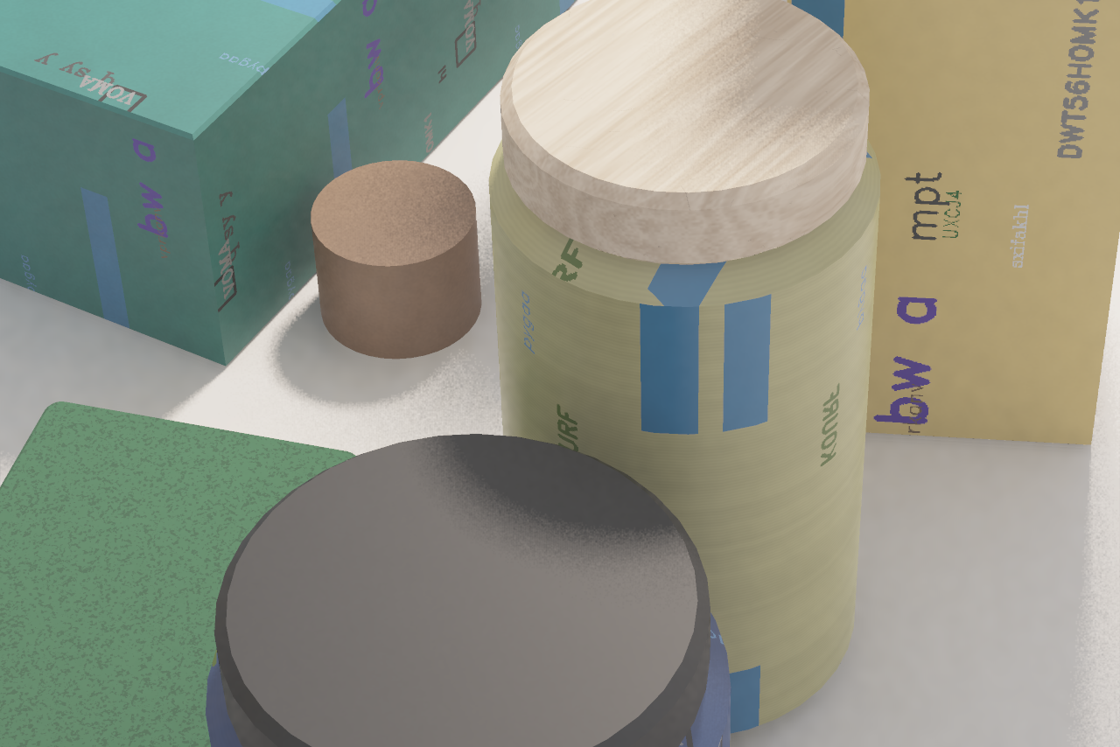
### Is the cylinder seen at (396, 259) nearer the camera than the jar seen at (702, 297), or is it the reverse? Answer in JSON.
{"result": "jar"}

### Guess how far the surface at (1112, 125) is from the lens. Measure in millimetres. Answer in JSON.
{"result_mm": 549}

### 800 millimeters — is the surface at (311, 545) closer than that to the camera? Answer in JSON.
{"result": true}

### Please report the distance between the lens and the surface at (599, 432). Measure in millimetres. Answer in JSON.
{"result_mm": 496}

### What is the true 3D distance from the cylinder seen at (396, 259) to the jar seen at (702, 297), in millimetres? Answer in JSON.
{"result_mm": 156}

